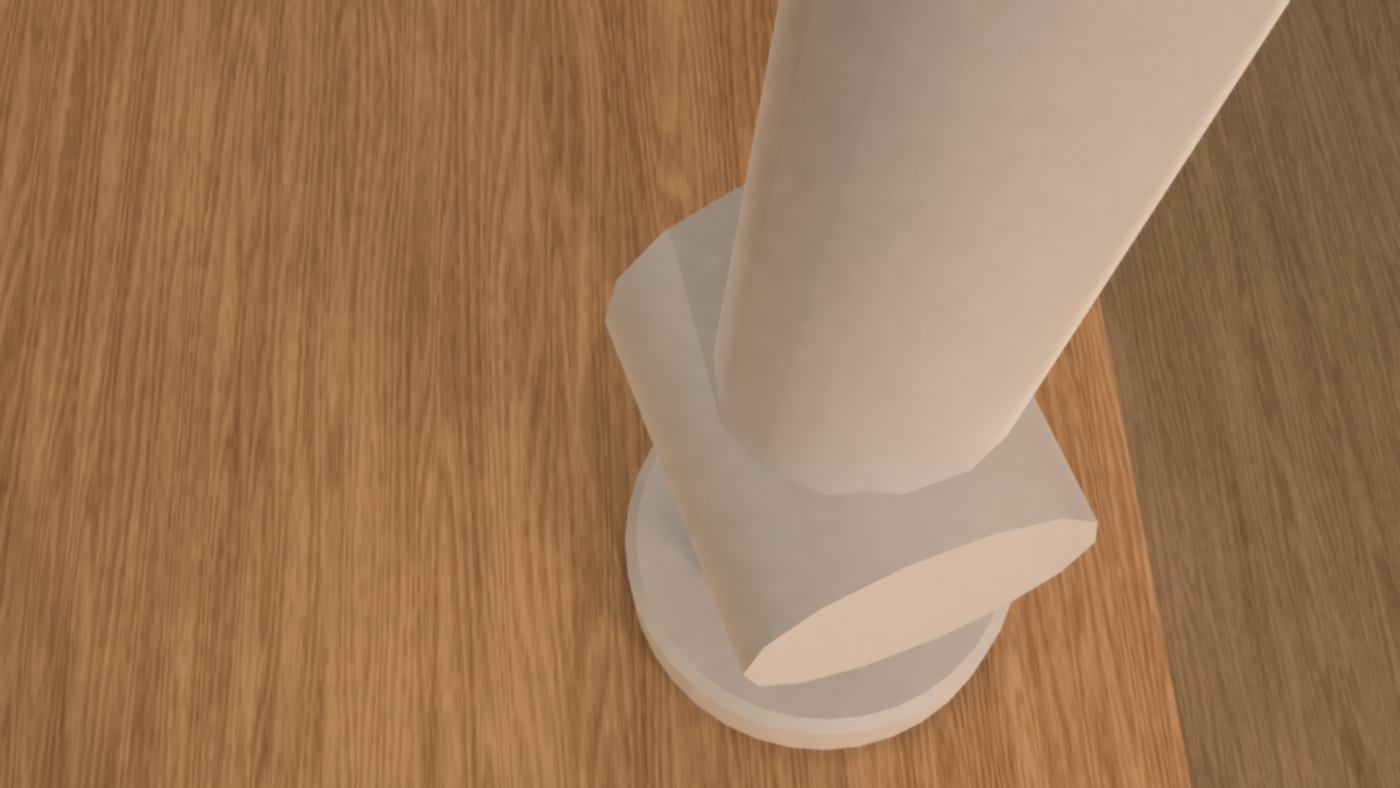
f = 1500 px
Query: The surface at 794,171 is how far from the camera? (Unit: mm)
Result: 266
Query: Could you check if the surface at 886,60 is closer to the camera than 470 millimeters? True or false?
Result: True.
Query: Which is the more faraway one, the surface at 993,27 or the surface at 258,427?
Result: surface at 258,427
